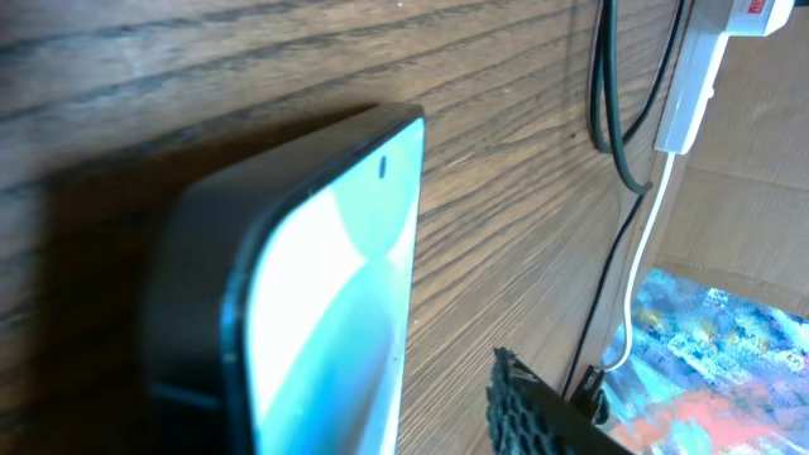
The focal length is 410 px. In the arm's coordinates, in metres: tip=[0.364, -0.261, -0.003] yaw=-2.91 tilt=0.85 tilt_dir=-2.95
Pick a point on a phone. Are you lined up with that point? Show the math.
Phone: at (250, 216)
Where the gripper would land if lowered vertically: (347, 335)
Offset right in the image ~ -0.032 m
Offset up in the image ~ 0.054 m
Image right, in the arm's axes = (cos(yaw), sin(yaw)) = (cos(-2.91), sin(-2.91)) = (-0.973, -0.230)
Image up, in the arm's axes = (-sin(yaw), cos(yaw)) = (0.230, -0.973)
Move = offset right * image right + offset up * image up = -0.032 * (-0.973, -0.230) + 0.054 * (0.230, -0.973) = (0.044, -0.045) m
Target = tip + move = (0.364, -0.261) + (0.044, -0.045) = (0.408, -0.306) m
Length of the move = sqrt(0.044**2 + (-0.045)**2) = 0.063 m
Lined up (within 0.02 m)? 0.063 >= 0.02, so no
